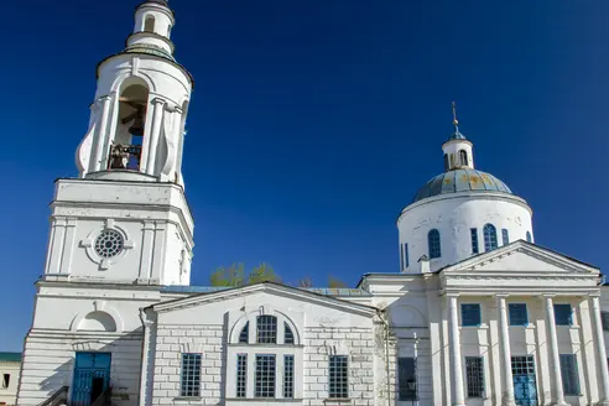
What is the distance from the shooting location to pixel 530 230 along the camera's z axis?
113 ft

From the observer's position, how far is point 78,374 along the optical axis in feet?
84.4

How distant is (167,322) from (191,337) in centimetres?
114

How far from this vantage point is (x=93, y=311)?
87.1ft

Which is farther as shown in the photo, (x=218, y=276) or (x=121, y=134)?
(x=218, y=276)

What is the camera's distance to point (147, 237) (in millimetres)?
27581

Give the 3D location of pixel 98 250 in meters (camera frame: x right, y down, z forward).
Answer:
(-9.03, 2.09, 27.39)

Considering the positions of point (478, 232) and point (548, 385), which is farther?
point (478, 232)

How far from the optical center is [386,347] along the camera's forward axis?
27829 millimetres

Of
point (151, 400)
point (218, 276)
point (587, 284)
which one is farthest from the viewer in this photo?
point (218, 276)

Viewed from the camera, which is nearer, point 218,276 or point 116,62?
point 116,62

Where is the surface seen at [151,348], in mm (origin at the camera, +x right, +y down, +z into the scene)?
(-6201, 5909, 25340)

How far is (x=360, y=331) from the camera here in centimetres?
2627

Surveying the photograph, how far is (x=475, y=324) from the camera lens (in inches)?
1137

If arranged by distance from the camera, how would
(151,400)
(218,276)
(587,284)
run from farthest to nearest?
(218,276)
(587,284)
(151,400)

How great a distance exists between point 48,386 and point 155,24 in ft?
60.7

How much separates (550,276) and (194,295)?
16.5 metres

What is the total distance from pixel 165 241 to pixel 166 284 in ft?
6.57

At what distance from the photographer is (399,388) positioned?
27.6 metres

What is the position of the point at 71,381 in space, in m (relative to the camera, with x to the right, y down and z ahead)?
(-9.50, 7.29, 25.57)

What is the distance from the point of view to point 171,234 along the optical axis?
28.2 meters

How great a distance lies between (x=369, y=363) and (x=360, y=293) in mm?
4059

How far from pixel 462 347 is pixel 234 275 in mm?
22975
